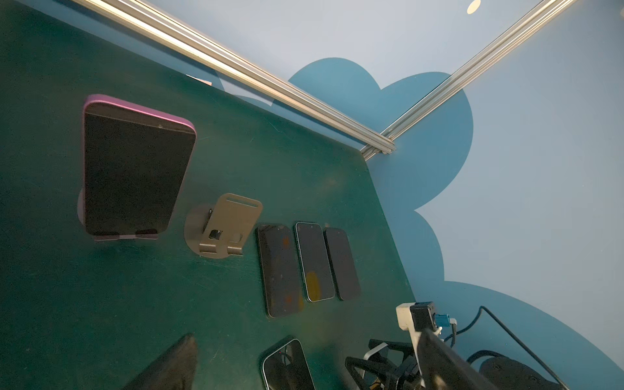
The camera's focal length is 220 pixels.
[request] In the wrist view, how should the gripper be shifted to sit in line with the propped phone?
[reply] left 141 mm, up 40 mm
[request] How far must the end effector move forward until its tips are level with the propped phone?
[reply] 119 mm
